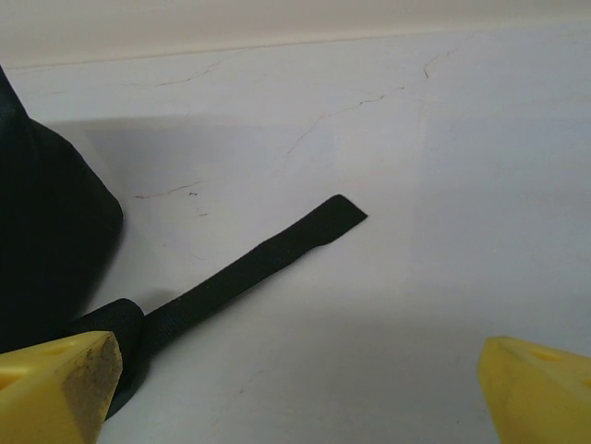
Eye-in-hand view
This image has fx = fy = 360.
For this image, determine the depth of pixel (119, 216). About 24.1 cm.
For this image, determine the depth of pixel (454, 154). About 23.8 cm.
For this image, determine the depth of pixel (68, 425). About 7.6 cm.
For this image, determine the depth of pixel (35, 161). About 17.3 cm.
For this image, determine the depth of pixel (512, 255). About 18.3 cm.
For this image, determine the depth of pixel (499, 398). About 8.5 cm.
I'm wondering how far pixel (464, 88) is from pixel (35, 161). About 29.5 cm.
